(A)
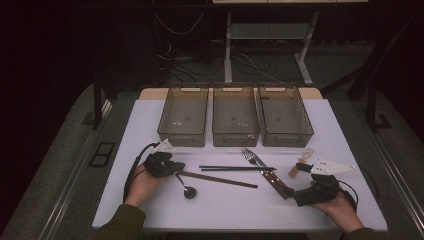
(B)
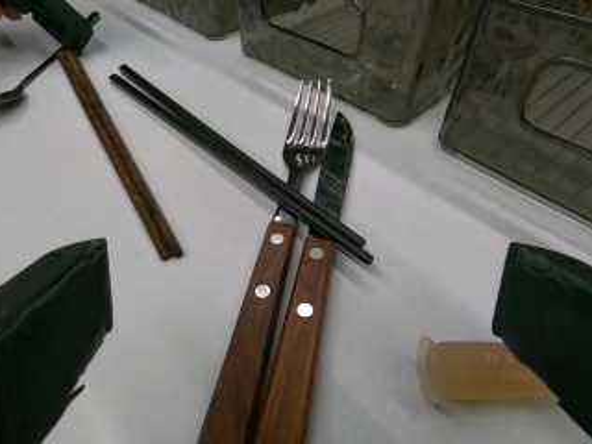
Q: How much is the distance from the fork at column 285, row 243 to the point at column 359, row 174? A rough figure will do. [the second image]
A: around 7 cm
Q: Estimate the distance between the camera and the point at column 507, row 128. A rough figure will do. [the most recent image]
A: around 19 cm
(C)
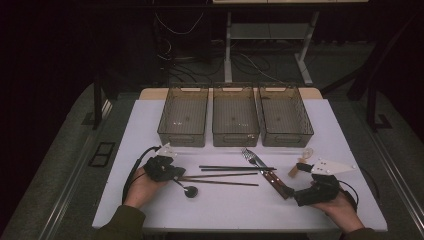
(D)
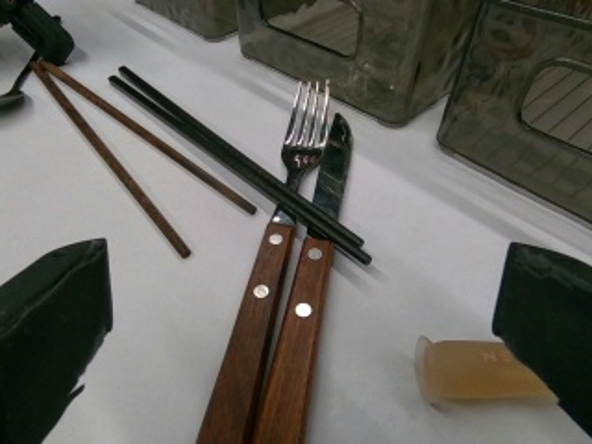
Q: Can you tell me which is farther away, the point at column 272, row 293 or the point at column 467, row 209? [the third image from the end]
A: the point at column 467, row 209
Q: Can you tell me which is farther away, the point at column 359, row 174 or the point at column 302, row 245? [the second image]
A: the point at column 359, row 174
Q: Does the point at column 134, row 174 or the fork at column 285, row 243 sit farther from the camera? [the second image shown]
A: the point at column 134, row 174
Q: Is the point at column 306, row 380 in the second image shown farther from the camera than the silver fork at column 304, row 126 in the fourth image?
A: no
